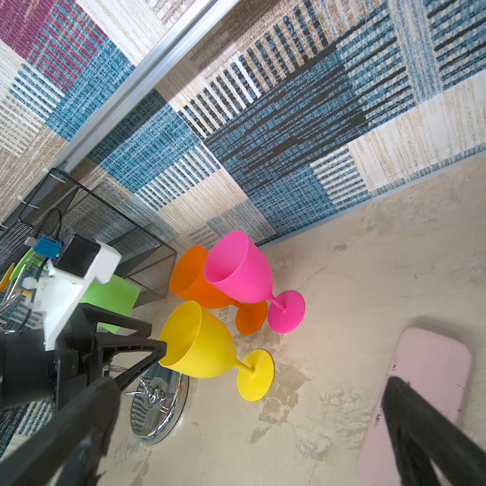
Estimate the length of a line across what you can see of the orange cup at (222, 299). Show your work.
Actual size ≈ 18.8 cm
Endpoints: (177, 261), (257, 330)
Size in pixels = √((257 - 177)² + (330 - 261)²) = 106 px
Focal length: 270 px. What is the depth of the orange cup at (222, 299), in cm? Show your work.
Distance = focal length × actual size / size in pixels = 270 × 18.8 / 106 = 47.9 cm
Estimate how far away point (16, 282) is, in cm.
38.9
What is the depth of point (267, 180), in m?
0.54
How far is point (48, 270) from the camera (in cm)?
23.5
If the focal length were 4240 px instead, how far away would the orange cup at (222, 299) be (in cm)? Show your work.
Distance = focal length × actual size / size in pixels = 4240 × 18.8 / 106 = 752.0 cm
